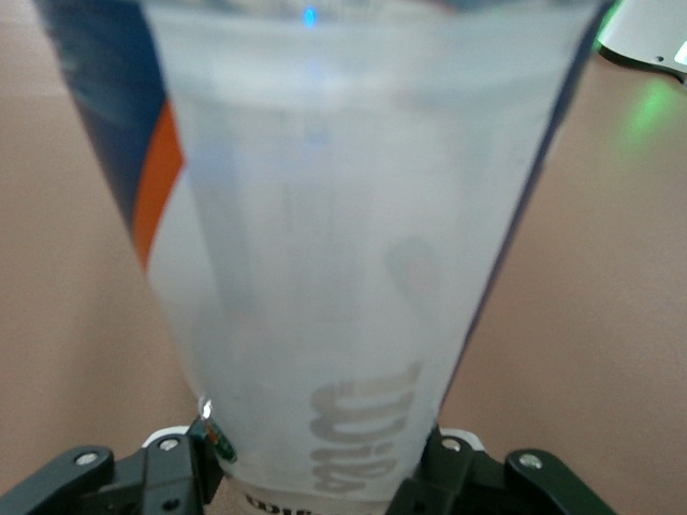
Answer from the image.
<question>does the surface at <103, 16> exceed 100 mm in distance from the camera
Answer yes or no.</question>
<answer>no</answer>
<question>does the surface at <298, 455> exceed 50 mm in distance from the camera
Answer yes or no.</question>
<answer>yes</answer>
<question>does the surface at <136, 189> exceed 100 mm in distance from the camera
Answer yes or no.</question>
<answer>no</answer>
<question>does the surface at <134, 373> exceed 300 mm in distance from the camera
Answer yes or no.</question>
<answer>no</answer>
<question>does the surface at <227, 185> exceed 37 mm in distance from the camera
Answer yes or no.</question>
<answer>yes</answer>
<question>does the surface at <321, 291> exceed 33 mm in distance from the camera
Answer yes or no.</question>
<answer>yes</answer>
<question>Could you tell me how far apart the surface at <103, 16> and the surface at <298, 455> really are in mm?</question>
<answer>96 mm</answer>
